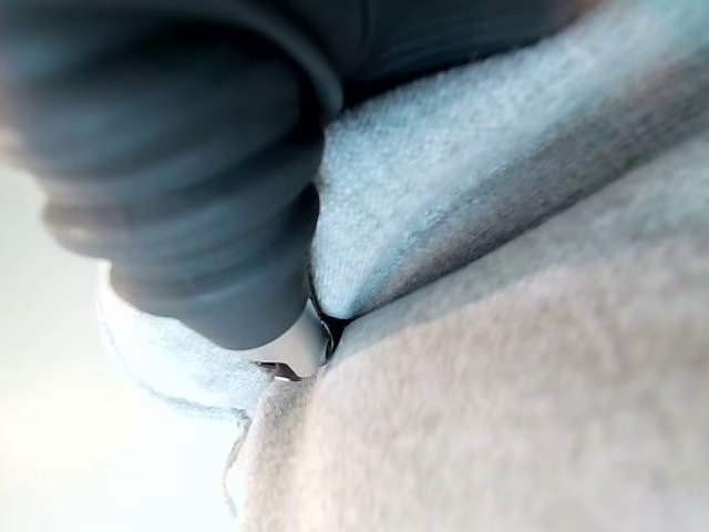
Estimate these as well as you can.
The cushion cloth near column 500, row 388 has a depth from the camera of 0.077 m.
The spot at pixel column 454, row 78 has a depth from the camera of 0.067 m.
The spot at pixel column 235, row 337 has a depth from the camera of 0.083 m.
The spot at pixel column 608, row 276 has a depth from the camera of 0.064 m.
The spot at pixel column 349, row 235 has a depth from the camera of 0.083 m.
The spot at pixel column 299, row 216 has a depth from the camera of 0.072 m.
